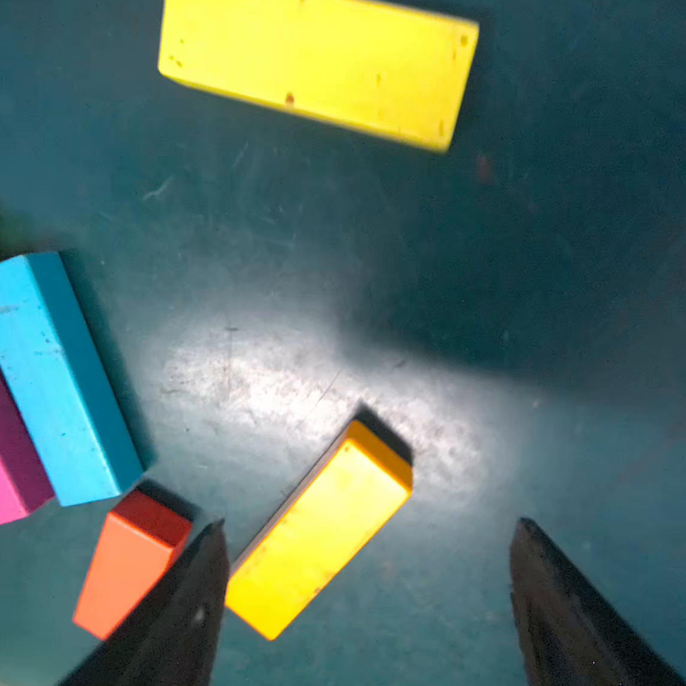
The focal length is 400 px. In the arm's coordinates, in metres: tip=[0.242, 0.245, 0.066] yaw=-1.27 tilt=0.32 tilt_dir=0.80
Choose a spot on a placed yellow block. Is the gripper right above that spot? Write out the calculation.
Placed yellow block: at (349, 495)
Spot straight below the gripper: (380, 465)
Offset right in the image ≈ -0.010 m
Offset up in the image ≈ -0.012 m
Image right, in the arm's axes = (cos(yaw), sin(yaw)) = (cos(-1.27), sin(-1.27)) = (0.296, -0.955)
Image up, in the arm's axes = (-sin(yaw), cos(yaw)) = (0.955, 0.296)
Move = offset right × image right + offset up × image up = -0.010 × (0.296, -0.955) + (-0.012) × (0.955, 0.296) = (-0.014, 0.006) m
Goal = tip + move = (0.242, 0.245) + (-0.014, 0.006) = (0.228, 0.251) m
Distance to move = √((-0.014)² + 0.006²) = 0.015 m
Lined up (within 0.02 m)? 0.015 < 0.02, so yes
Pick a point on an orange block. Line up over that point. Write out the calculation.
Orange block: at (145, 532)
Spot straight below the gripper: (380, 465)
Offset right in the image ≈ -0.092 m
Offset up in the image ≈ -0.036 m
Image right, in the arm's axes = (cos(yaw), sin(yaw)) = (cos(-1.27), sin(-1.27)) = (0.296, -0.955)
Image up, in the arm's axes = (-sin(yaw), cos(yaw)) = (0.955, 0.296)
Move = offset right × image right + offset up × image up = -0.092 × (0.296, -0.955) + (-0.036) × (0.955, 0.296) = (-0.062, 0.077) m
Goal = tip + move = (0.242, 0.245) + (-0.062, 0.077) = (0.180, 0.322) m
Distance to move = √((-0.062)² + 0.077²) = 0.099 m
Lined up before moving (within 0.02 m)? 0.099 ≥ 0.02, so no
